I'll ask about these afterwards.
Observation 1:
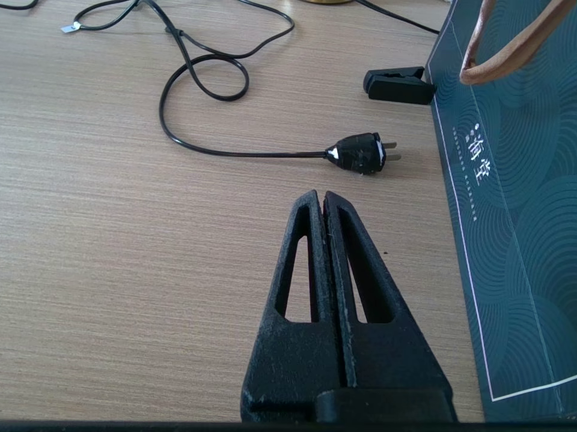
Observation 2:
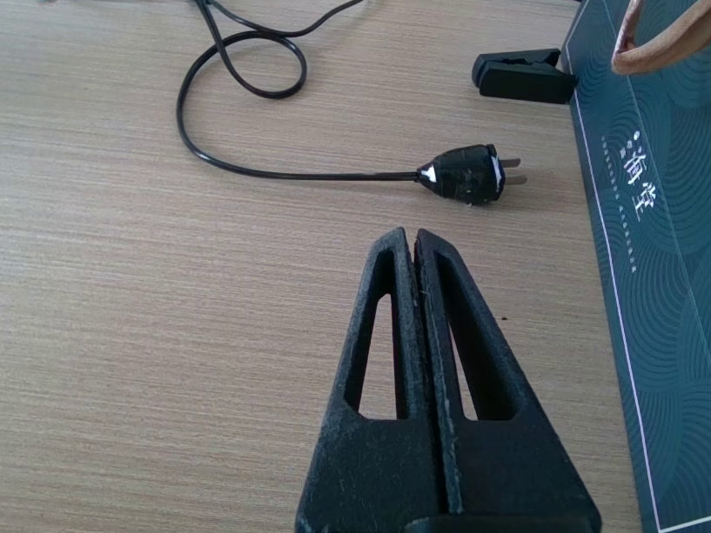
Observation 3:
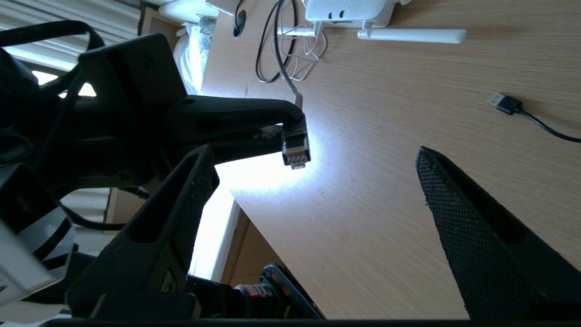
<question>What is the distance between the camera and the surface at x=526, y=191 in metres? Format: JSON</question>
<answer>{"value_m": 0.240}</answer>
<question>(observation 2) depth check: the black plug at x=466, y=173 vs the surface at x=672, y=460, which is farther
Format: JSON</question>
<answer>{"value": "black plug at x=466, y=173"}</answer>
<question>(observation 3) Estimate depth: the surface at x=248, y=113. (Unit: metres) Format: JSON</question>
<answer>{"value_m": 0.165}</answer>
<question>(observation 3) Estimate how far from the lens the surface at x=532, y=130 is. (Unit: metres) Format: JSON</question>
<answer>{"value_m": 0.241}</answer>
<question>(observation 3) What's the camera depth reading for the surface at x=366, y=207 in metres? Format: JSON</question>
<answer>{"value_m": 0.383}</answer>
